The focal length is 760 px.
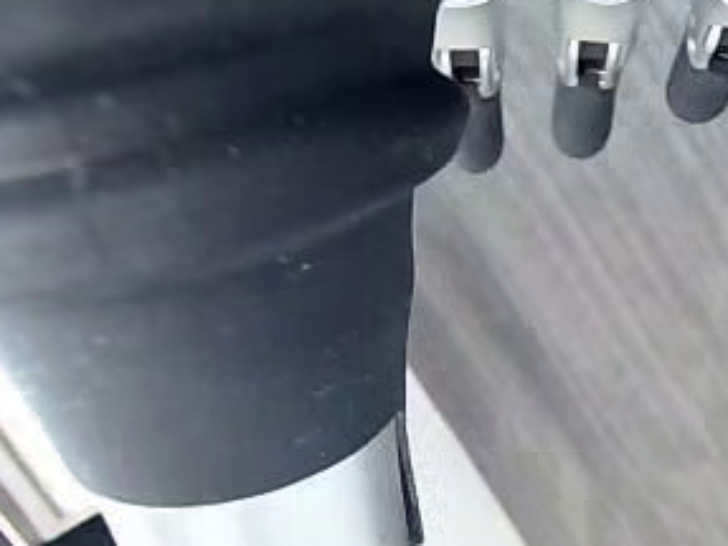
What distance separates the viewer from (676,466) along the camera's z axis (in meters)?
0.939

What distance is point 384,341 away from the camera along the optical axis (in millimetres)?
70

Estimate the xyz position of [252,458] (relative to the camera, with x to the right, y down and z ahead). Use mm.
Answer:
(-9, 15, 64)

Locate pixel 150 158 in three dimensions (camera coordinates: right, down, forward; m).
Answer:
(-0.013, -0.007, 0.053)

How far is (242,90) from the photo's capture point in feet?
0.177

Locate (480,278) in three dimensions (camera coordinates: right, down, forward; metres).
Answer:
(0.167, 0.008, 1.085)

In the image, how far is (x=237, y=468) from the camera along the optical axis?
0.065m

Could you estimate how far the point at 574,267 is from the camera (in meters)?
0.924

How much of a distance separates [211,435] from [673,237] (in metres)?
0.800

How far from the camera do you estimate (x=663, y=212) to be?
780 millimetres

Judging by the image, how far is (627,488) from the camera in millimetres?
1039

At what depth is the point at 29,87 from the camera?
50 millimetres

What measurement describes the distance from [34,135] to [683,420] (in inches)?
37.62

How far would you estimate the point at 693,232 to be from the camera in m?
0.761

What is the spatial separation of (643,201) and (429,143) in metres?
0.792

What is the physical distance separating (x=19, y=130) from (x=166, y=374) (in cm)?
1.9
